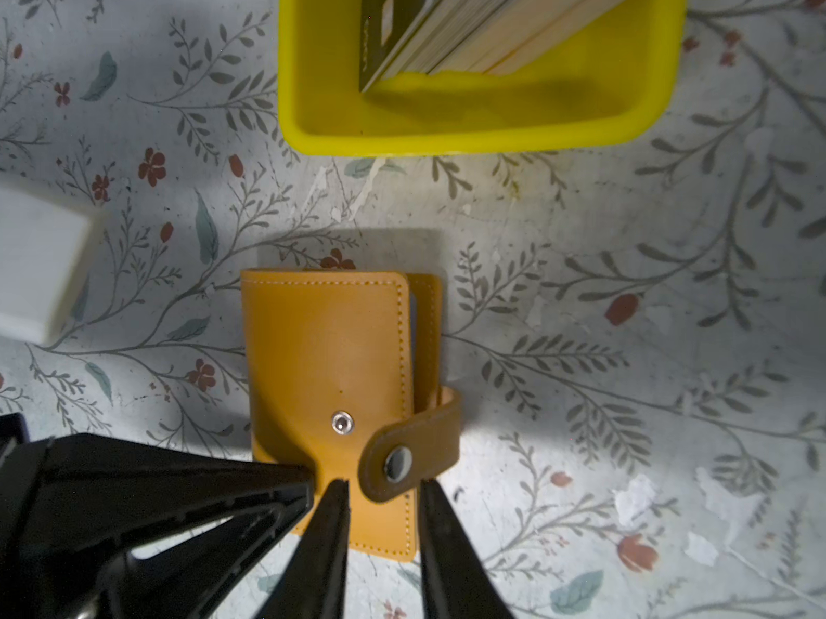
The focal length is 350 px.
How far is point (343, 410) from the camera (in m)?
0.127
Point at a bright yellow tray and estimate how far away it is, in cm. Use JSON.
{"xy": [512, 104], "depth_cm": 11.7}
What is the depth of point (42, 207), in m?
0.072
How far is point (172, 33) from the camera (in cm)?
15.5
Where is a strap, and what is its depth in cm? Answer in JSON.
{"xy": [428, 433], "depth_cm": 10.8}
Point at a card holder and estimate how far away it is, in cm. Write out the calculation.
Position in the image: (331, 344)
Edges: (346, 271), (364, 552)
Size in the image = √((364 - 346)² + (552 - 271)²) = 282 px
Actual size ≈ 10.3 cm
Distance = focal length · actual size / size in the image = 350 · 10.3 / 282 = 12.8 cm
